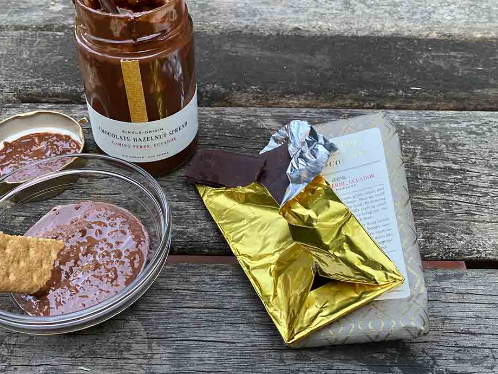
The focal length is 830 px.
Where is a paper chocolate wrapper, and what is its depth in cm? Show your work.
Pixel: (381, 309)
Opposite edges: (377, 114), (383, 339)
Size in pixels = √((383 − 377)² + (339 − 114)²) = 225 px
True size ≈ 11.9 cm
Distance from the camera = focal length × true size / size in pixels = 830 × 11.9 / 225 = 43.9 cm
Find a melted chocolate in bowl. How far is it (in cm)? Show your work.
Pixel: (89, 256)
Opposite edges: (32, 314), (129, 212)
Size in pixels = √((129 − 32)² + (314 − 212)²) = 141 px
True size ≈ 7.8 cm
Distance from the camera = focal length × true size / size in pixels = 830 × 7.8 / 141 = 45.9 cm
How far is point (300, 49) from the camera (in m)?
0.64
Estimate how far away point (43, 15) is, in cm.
68.4
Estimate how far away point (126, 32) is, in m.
0.46
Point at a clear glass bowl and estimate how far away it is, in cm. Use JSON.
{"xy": [66, 193], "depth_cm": 50.0}
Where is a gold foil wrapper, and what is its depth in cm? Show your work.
Pixel: (301, 253)
Opposite edges: (197, 185), (373, 299)
Size in pixels = √((373 − 197)² + (299 − 185)²) = 210 px
True size ≈ 11.3 cm
Distance from the camera = focal length × true size / size in pixels = 830 × 11.3 / 210 = 44.7 cm
